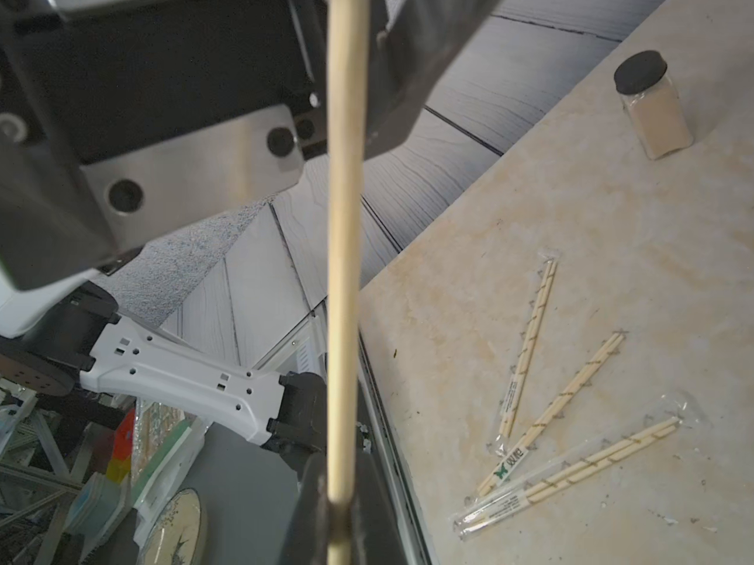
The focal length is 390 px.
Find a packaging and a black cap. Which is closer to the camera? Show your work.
Packaging: at (675, 413), depth ~ 30.9 cm
Black cap: at (640, 73), depth ~ 39.0 cm
Comparison: 30.9 < 39.0
Answer: packaging
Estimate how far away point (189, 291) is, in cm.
70.2
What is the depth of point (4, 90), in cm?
6.9
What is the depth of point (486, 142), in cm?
65.5
